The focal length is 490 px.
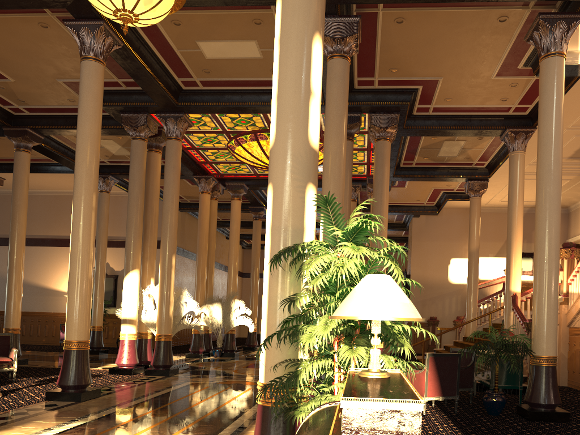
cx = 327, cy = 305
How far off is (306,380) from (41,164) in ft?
55.8

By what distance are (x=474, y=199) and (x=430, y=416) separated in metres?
10.4

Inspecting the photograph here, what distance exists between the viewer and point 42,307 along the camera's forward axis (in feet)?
65.7

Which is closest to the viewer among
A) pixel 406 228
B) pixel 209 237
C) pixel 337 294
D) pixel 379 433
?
pixel 379 433

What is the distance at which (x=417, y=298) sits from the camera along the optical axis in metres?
21.3

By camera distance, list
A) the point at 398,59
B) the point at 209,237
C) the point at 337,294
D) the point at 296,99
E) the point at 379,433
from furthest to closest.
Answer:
1. the point at 209,237
2. the point at 398,59
3. the point at 296,99
4. the point at 337,294
5. the point at 379,433

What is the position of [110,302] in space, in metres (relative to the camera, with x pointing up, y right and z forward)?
(0.12, -8.74, 19.74)

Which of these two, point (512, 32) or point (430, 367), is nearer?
point (430, 367)

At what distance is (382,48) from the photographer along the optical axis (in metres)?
8.77

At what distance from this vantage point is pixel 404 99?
10327mm

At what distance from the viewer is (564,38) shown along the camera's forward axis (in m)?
7.22

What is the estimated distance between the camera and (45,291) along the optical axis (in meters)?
20.0

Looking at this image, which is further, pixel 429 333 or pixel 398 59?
pixel 398 59

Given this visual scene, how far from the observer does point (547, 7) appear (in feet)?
24.5

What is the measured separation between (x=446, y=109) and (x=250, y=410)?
810cm

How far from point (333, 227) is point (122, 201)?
1928 cm

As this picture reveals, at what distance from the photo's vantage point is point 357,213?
10.0 ft

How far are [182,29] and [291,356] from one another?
24.6 feet

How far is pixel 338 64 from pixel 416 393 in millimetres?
7032

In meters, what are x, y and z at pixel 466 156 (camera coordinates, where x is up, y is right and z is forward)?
(4.32, 3.93, 14.26)

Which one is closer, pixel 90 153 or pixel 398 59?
pixel 90 153

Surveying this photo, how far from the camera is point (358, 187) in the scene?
53.7 ft

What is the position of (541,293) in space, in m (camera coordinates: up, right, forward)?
(0.17, 3.11, 7.19)
